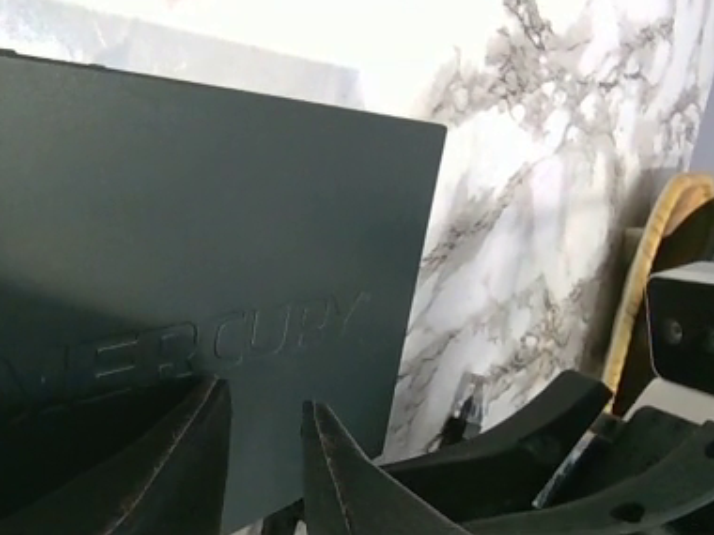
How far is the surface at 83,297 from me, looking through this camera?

roughly 4.5 inches

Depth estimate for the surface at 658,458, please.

roughly 9.5 inches

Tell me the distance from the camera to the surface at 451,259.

roughly 11.4 inches

